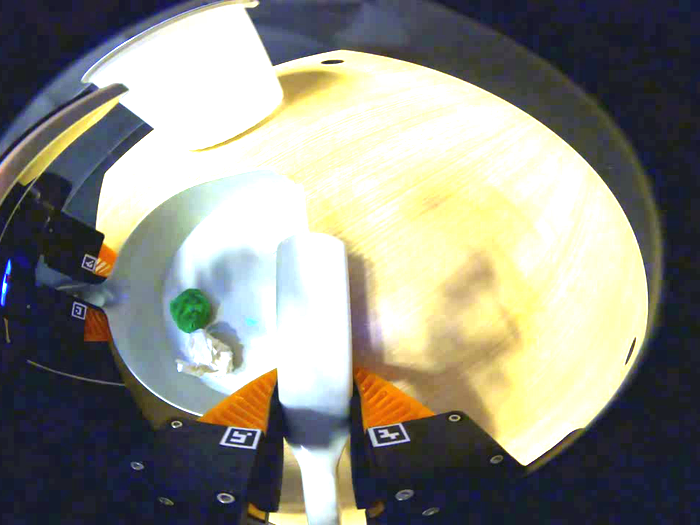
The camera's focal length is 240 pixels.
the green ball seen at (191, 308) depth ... 0.147 m.
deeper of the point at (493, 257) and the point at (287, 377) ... The point at (493, 257).
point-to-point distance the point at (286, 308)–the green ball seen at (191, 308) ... 0.103 m.
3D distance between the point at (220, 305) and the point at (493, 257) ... 0.207 m.
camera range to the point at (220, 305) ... 0.159 m.
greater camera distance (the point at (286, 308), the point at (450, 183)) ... The point at (450, 183).
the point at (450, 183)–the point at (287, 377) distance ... 0.178 m.
